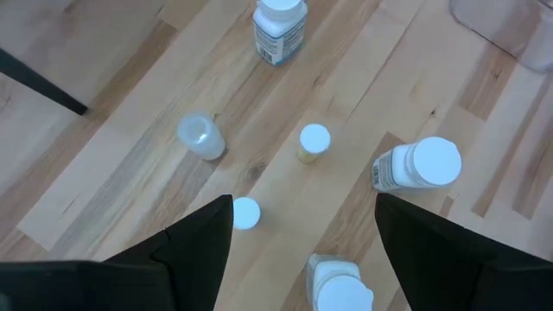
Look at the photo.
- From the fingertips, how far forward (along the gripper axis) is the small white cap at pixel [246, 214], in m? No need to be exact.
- About 0.10 m.
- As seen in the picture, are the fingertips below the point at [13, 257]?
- No.
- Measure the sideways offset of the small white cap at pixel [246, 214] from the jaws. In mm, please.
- Roughly 37 mm to the left.
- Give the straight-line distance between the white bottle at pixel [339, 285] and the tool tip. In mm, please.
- About 117 mm.
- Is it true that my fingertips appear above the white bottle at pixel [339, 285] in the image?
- Yes.
